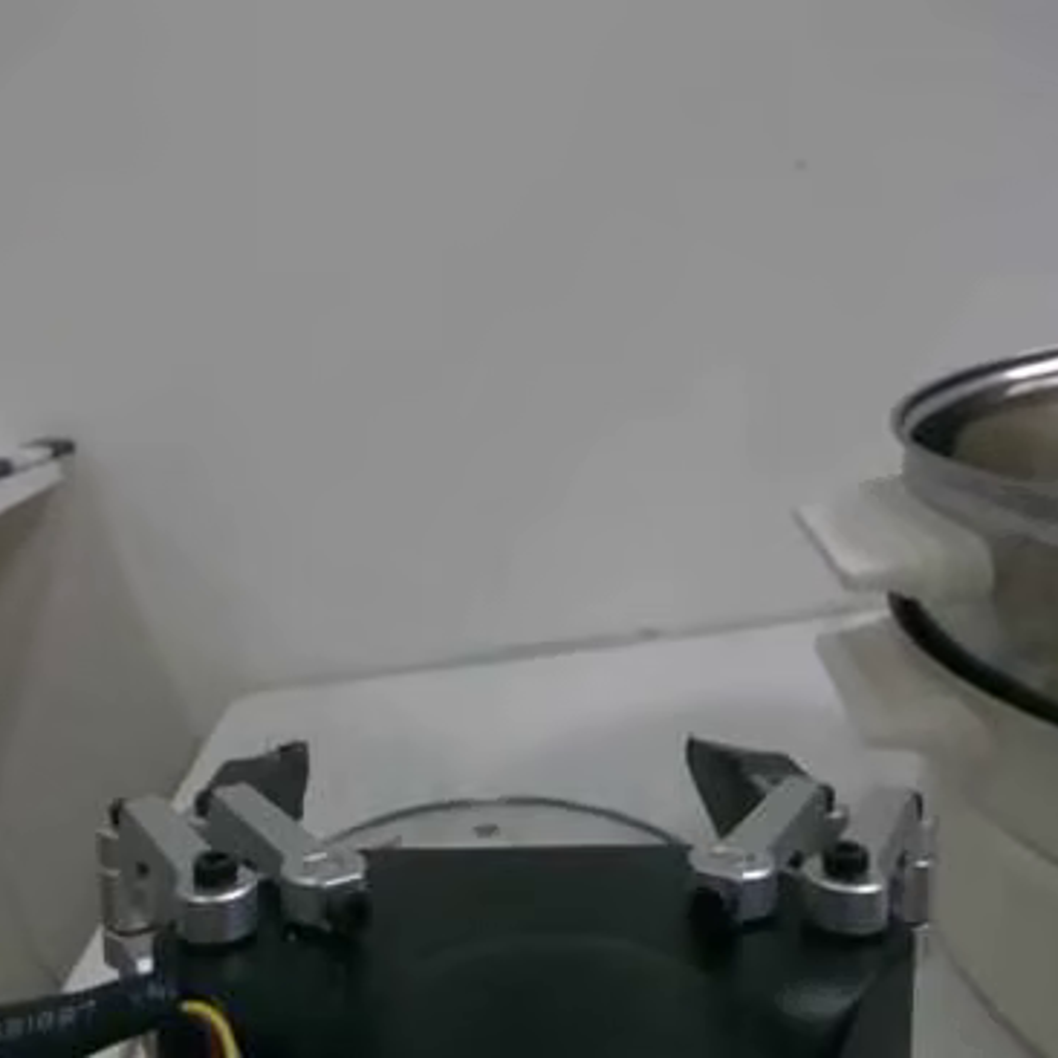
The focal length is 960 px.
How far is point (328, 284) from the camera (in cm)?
67.7
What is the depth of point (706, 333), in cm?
66.5
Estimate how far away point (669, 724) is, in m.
0.613
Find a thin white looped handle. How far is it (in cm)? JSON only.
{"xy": [894, 550], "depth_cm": 31.6}
